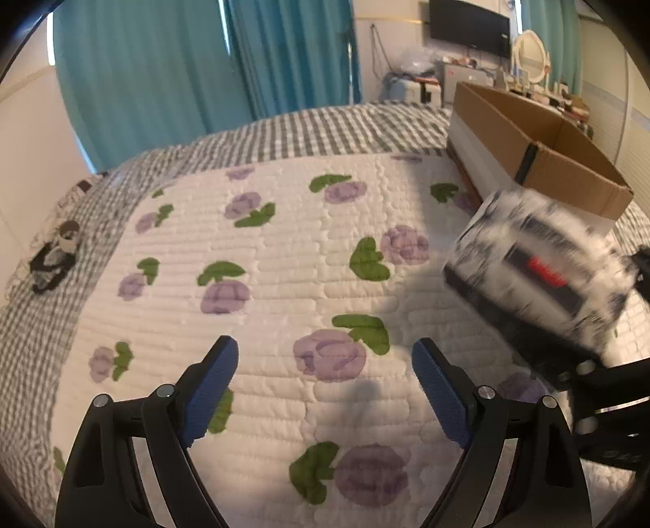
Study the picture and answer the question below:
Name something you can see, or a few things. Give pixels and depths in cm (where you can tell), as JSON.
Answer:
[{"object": "floral quilt", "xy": [264, 284], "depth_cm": 20.3}, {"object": "checked bedspread", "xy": [304, 130], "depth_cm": 36.8}, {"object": "cluttered dresser", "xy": [527, 77]}]

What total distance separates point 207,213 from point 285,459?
10.44 inches

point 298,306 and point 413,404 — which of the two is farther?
point 298,306

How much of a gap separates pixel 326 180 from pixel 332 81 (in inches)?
72.84

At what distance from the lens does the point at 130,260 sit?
24.6cm

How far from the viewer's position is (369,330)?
16.6 centimetres

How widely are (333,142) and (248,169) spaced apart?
0.130m

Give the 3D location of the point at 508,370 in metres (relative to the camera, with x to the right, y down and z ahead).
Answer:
(0.124, 0.065, 0.123)

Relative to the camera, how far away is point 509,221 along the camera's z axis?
11.2 centimetres

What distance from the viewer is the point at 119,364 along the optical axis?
0.170 metres

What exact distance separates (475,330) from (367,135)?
1.038 feet

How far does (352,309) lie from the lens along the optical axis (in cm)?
17.8

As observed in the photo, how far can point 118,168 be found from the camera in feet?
1.651

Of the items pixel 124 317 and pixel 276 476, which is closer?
pixel 276 476

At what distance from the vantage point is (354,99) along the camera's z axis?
1606mm

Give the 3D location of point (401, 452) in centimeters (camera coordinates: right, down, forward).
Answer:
(4.6, 10.3, 11.2)

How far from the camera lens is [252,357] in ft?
0.541

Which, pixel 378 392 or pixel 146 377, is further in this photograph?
pixel 146 377
